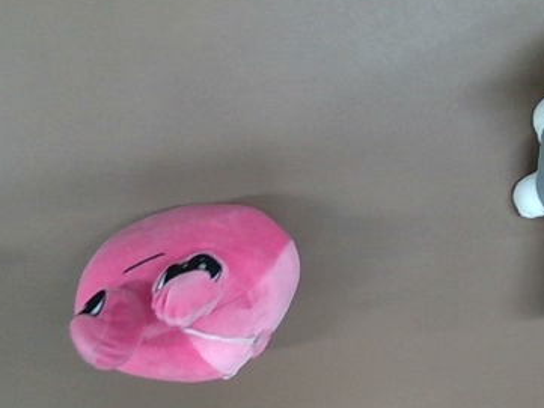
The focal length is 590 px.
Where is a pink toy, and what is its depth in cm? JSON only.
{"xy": [184, 295], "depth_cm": 36.8}
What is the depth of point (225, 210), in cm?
47.9
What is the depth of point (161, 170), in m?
0.54
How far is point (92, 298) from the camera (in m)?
0.39
